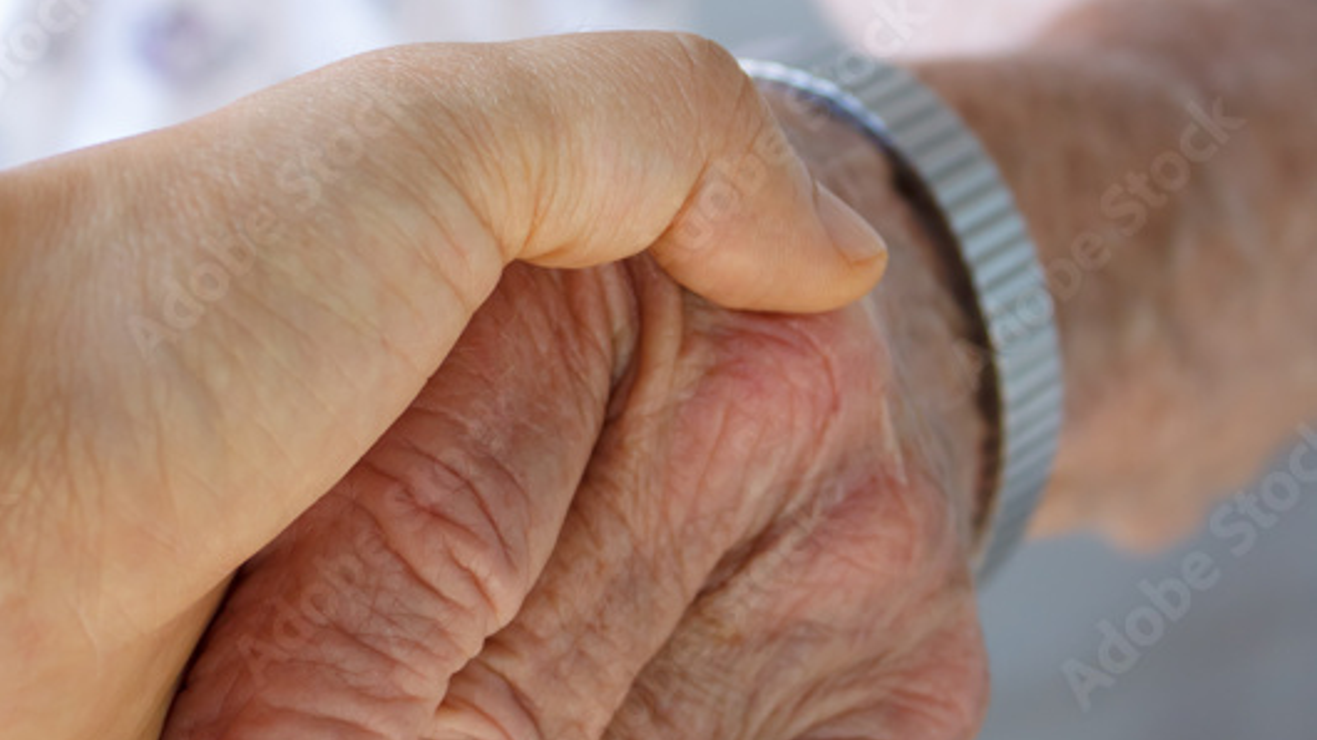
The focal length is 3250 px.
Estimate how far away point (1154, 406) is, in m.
0.429
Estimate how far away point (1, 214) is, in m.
0.296
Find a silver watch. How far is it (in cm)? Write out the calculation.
Pixel: (980, 259)
Edge pixels: (851, 45), (1044, 487)
Size in pixels = sqrt((1044 - 851)**2 + (487 - 45)**2) = 482 px
Physical size ~ 5.8 cm
Depth = focal length * physical size / size in pixels = 3250 * 5.8 / 482 = 39.1 cm
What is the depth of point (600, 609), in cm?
34.9
